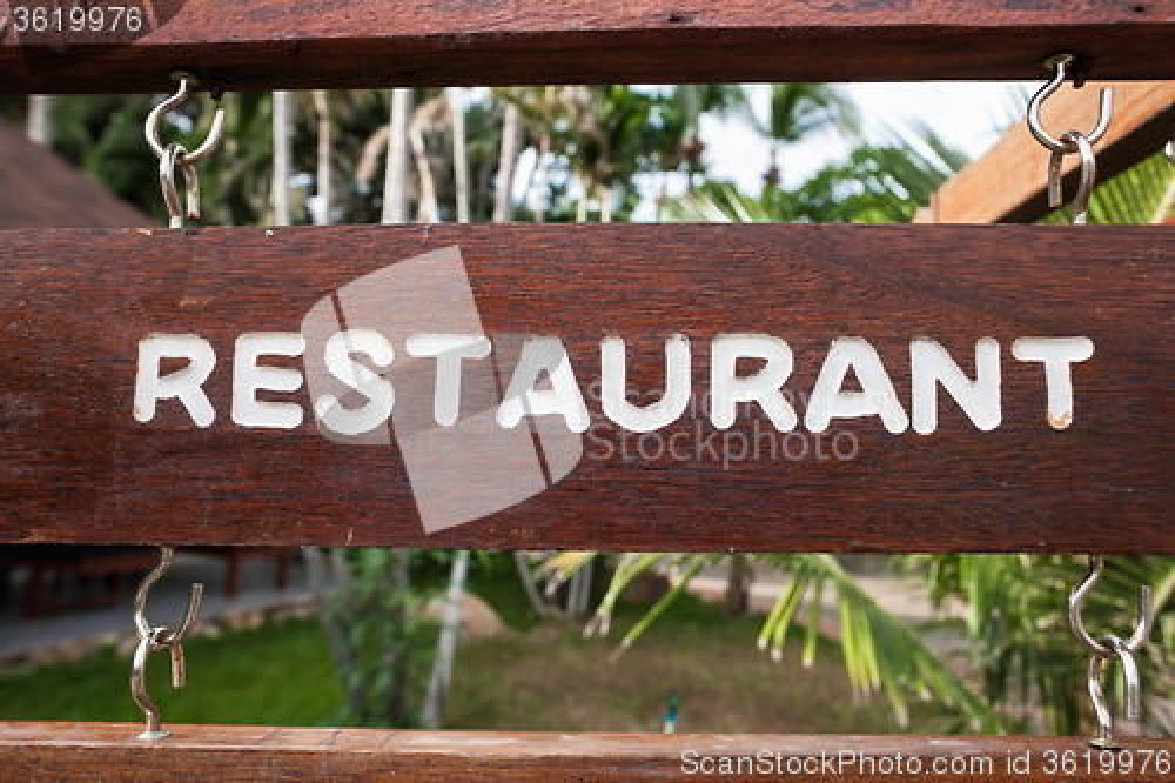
Query: how big is the metal hook at pixel (160, 643) lengthwise
A rough figure will do. Use a full sentence.
Result: In the real world, the longest dimension of the metal hook at pixel (160, 643) is about 9 cm.
Query: how big is the white letter on sign at pixel (358, 382) lengthwise
A rough figure will do. Use a full sentence.
Result: In the real world, the longest dimension of the white letter on sign at pixel (358, 382) is about 5 cm.
Query: What's the camera's distance to the white letter on sign at pixel (358, 382)? A rough figure will do. Use a full sentence.
Result: In camera coordinates, the white letter on sign at pixel (358, 382) has a depth of 39 cm.
